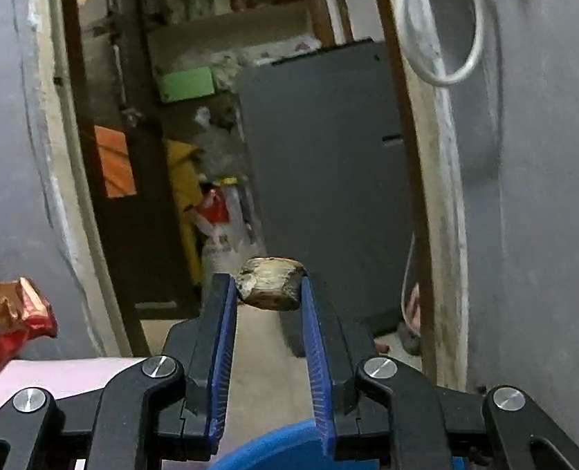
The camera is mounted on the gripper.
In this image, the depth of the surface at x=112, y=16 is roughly 1375 mm.
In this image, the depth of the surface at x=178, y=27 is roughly 1803 mm.
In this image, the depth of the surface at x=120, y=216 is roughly 1556 mm.
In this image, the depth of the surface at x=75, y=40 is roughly 743 mm.
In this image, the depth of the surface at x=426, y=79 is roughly 619 mm.
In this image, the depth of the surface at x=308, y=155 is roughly 1105 mm.
